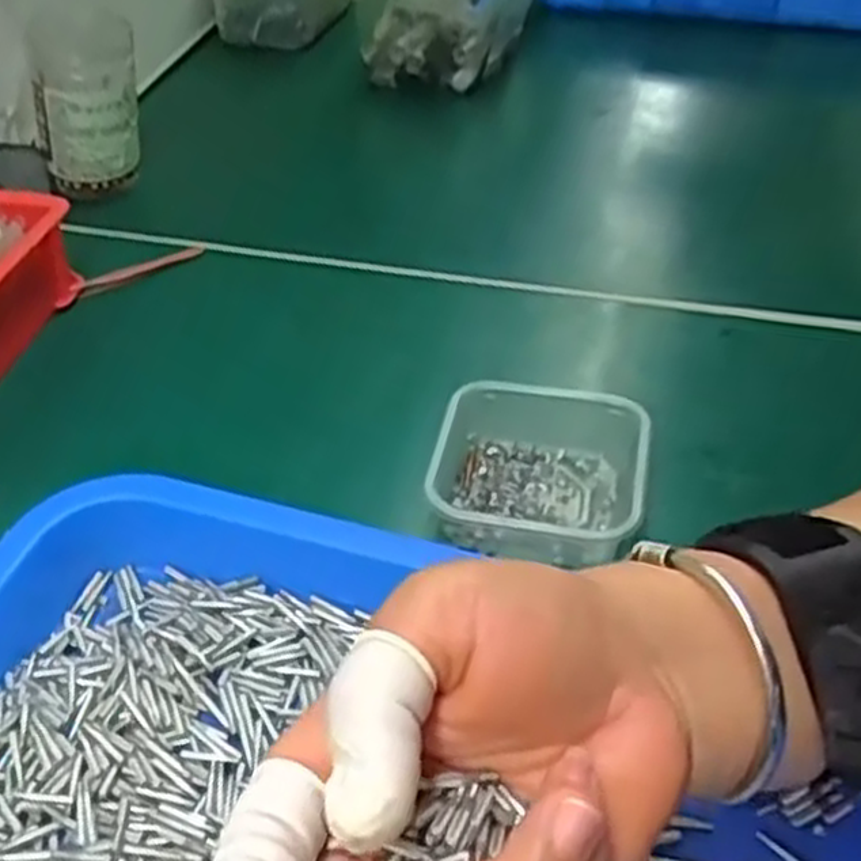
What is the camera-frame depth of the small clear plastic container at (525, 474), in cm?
39.8
